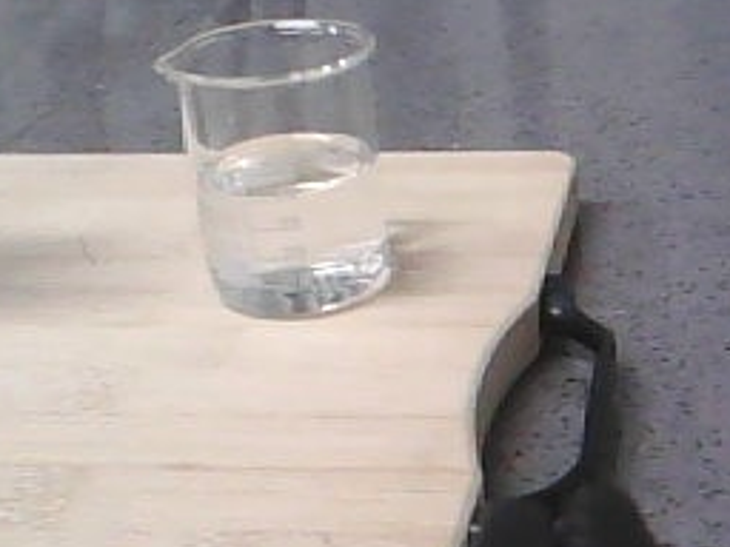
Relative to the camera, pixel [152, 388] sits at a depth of 31.4 centimetres.
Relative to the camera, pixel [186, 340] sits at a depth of 33.4 centimetres.
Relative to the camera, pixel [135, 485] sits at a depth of 27.9 centimetres.
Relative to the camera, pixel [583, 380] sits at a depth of 33.1 centimetres.
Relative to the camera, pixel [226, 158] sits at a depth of 32.6 centimetres.
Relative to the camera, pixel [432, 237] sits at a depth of 37.3 centimetres.
